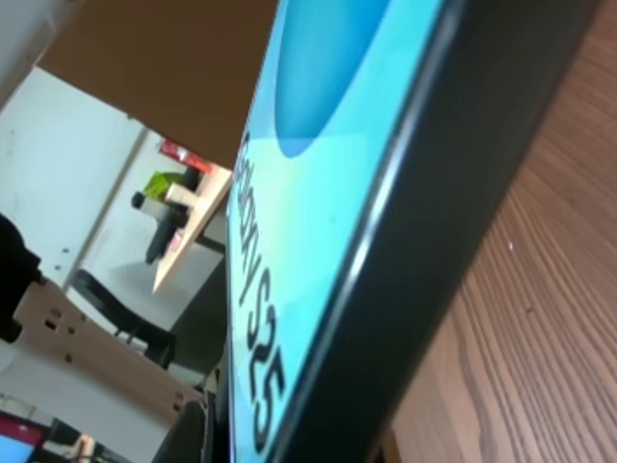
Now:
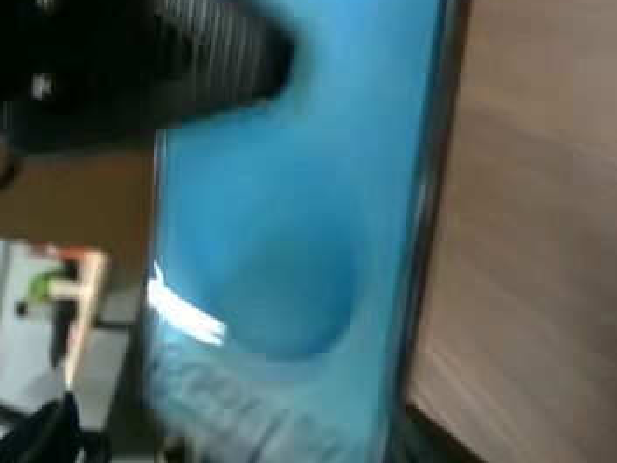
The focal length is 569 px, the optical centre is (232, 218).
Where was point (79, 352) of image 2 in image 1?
[176, 257]
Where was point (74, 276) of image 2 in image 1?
[194, 187]
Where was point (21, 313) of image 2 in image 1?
[137, 203]
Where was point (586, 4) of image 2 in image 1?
out of view
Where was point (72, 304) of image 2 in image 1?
[185, 212]
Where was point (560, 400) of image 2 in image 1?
out of view
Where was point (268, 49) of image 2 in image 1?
out of view
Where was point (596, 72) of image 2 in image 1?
out of view
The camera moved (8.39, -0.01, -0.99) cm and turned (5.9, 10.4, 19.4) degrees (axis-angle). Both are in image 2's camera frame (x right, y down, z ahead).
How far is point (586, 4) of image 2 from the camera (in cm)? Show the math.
In image 1: out of view, so can't triangulate
Depth by eye ≈ 29.0 cm
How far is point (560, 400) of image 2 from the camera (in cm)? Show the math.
In image 1: out of view, so can't triangulate
Depth by eye ≈ 27.1 cm
